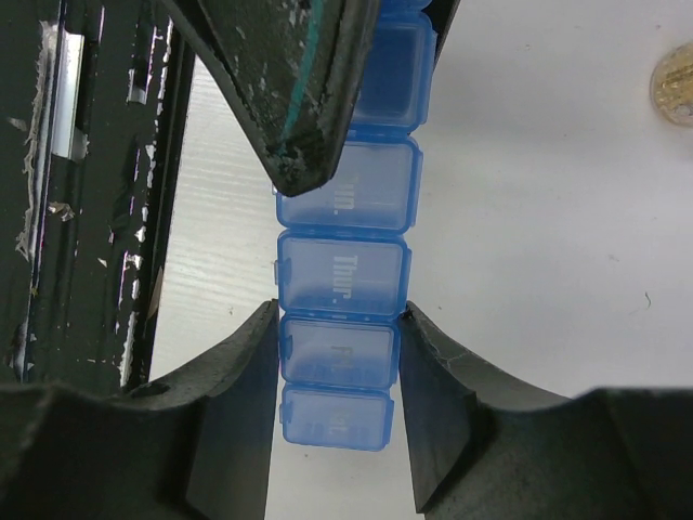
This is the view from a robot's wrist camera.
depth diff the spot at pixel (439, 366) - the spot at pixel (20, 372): -0.164 m
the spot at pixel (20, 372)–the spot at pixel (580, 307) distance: 0.350 m
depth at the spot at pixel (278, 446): 0.271 m
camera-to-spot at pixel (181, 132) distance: 0.248 m
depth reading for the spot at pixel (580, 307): 0.269 m
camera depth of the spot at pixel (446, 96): 0.251 m
